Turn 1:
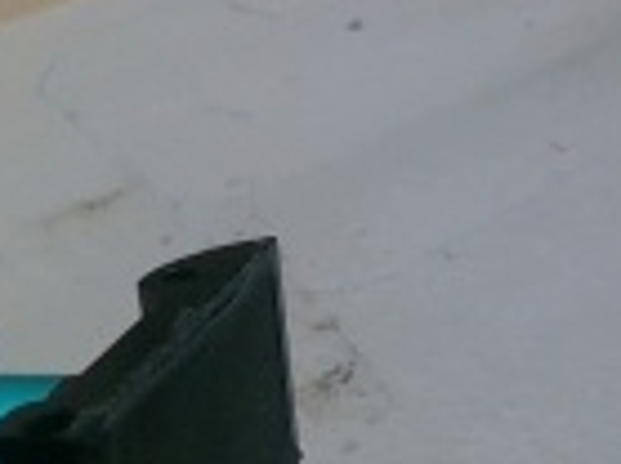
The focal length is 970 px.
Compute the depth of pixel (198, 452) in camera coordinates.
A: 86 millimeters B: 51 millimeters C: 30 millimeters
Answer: A
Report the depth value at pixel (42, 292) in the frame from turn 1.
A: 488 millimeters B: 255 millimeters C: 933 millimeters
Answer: B
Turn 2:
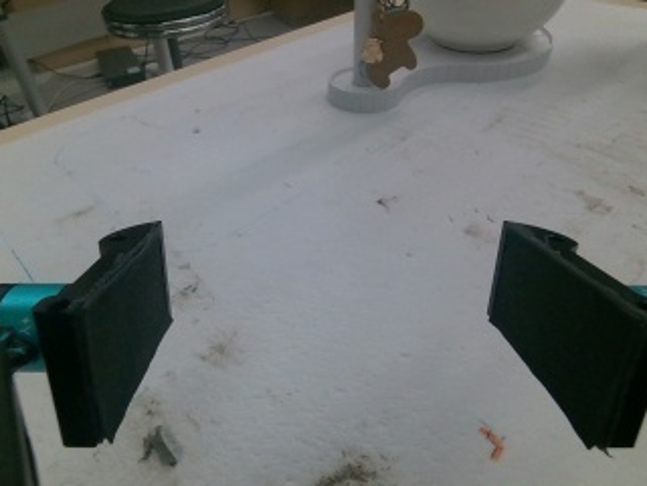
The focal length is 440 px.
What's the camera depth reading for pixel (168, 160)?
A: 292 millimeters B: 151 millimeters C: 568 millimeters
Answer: A
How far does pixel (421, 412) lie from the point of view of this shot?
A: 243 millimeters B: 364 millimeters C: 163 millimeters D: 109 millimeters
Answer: C
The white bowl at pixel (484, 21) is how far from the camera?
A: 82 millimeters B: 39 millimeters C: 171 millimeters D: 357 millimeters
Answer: D
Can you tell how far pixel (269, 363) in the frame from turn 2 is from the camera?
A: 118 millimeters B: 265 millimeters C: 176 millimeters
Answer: C
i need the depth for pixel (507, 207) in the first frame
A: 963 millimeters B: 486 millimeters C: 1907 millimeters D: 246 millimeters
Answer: D
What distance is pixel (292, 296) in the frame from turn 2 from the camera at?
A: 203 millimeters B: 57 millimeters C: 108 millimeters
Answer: A
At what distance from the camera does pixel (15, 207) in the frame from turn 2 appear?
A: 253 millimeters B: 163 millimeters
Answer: A
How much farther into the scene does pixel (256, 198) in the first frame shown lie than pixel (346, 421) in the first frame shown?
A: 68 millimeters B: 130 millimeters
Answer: A
